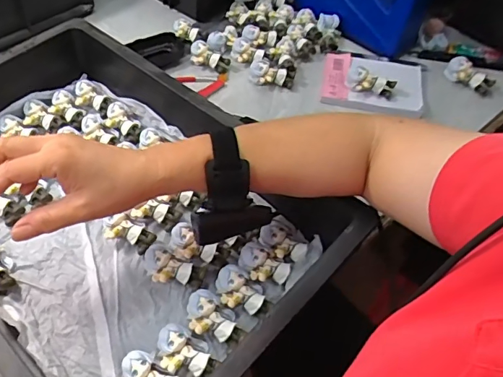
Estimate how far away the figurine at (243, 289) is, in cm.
43.2
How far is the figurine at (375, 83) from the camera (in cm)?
61.1
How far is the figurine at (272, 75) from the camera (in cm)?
63.6
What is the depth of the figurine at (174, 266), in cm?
44.5
